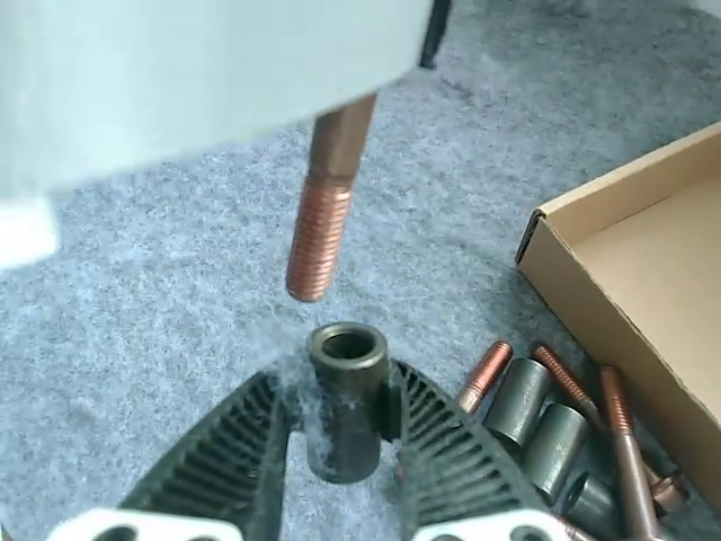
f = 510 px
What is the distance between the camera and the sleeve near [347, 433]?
Roughly 11.1 centimetres from the viewpoint.

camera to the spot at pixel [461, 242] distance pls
25.6 centimetres.

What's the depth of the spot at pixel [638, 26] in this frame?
About 36.0 centimetres.

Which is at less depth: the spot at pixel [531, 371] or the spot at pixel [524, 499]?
The spot at pixel [524, 499], by the look of it.

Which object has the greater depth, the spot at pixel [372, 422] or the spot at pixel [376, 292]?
My answer is the spot at pixel [376, 292].

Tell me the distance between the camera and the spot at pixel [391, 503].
I'd estimate 19.1 centimetres.

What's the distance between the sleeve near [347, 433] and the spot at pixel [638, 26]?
Best guess: 37.8 centimetres.

